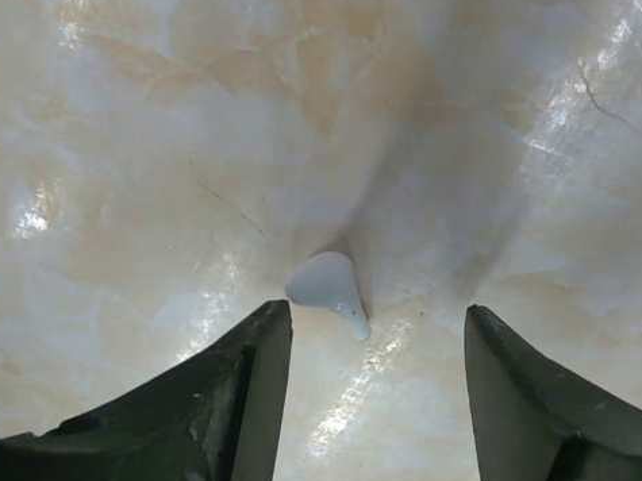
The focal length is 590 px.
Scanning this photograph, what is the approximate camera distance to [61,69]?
0.133 m

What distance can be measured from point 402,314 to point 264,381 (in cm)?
5.3

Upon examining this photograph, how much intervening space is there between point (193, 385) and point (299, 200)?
6.6 centimetres

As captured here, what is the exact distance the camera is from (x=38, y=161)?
0.485 ft

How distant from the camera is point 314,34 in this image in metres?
0.120

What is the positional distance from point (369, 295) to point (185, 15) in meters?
0.083

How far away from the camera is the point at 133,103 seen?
13.5 cm

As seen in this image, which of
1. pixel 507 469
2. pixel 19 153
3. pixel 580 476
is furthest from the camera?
pixel 19 153

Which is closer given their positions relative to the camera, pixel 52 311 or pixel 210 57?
pixel 210 57

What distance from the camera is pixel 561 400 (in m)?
0.078

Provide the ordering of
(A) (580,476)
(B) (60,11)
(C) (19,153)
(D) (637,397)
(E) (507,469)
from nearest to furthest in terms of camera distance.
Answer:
(A) (580,476)
(E) (507,469)
(B) (60,11)
(C) (19,153)
(D) (637,397)

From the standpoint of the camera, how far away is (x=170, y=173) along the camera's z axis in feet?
0.475

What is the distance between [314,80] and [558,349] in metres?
0.102

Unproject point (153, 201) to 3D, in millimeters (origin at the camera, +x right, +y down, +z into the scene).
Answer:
(-42, -10, 150)

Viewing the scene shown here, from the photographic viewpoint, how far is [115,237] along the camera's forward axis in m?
0.159

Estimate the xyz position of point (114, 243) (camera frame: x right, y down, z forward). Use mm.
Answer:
(-55, 1, 160)

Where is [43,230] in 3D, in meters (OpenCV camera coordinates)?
(-0.073, -0.003, 0.161)

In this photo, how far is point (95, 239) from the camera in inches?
6.31

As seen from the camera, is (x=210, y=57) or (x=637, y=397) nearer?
(x=210, y=57)

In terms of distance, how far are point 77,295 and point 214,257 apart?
0.148 ft

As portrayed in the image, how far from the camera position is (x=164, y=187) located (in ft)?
0.484

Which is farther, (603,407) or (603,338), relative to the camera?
(603,338)

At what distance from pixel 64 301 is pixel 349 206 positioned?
0.299ft
